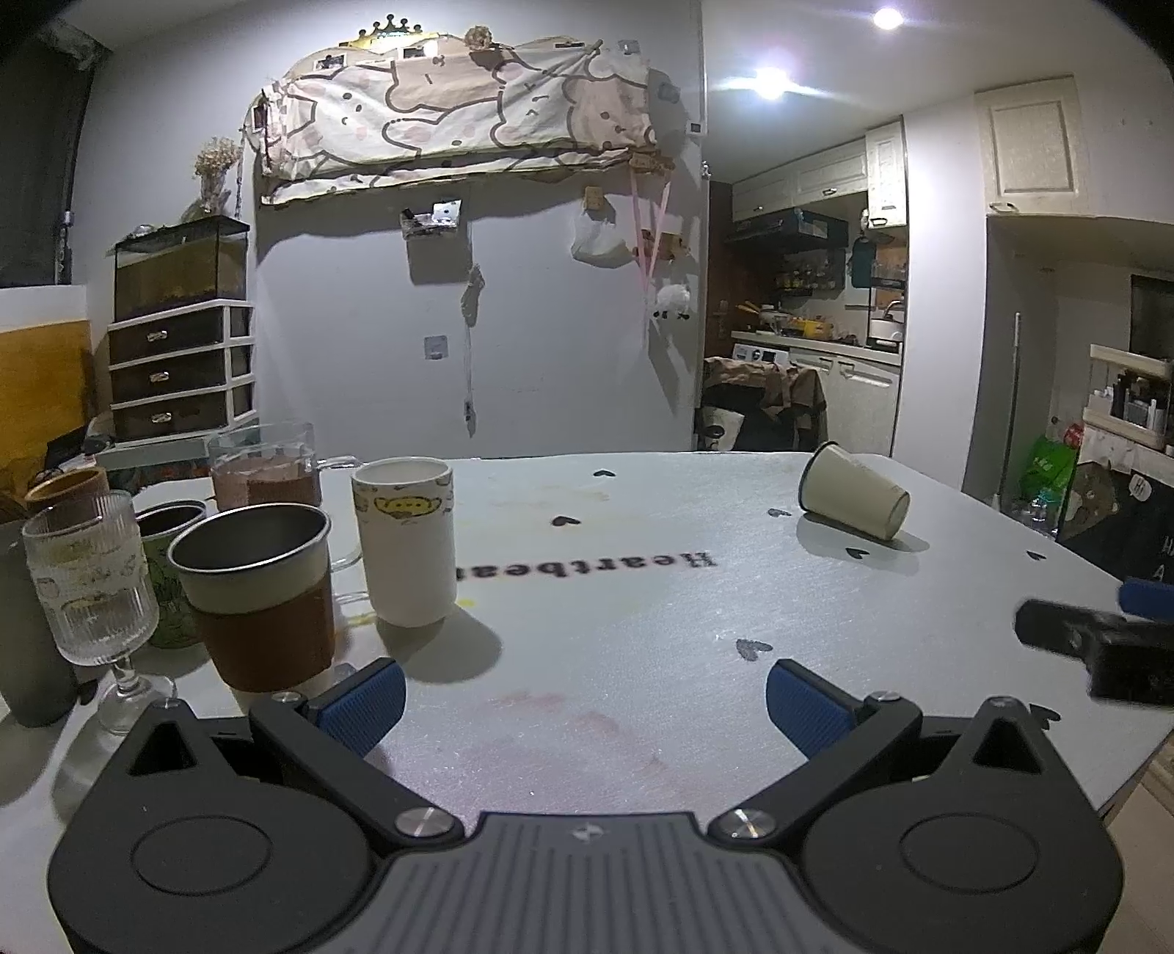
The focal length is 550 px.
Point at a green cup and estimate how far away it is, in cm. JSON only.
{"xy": [161, 518], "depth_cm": 31.4}
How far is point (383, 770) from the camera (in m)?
0.23
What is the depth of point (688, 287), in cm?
130.4
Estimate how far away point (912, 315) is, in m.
1.77
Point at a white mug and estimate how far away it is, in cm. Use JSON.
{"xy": [401, 494], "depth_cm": 30.5}
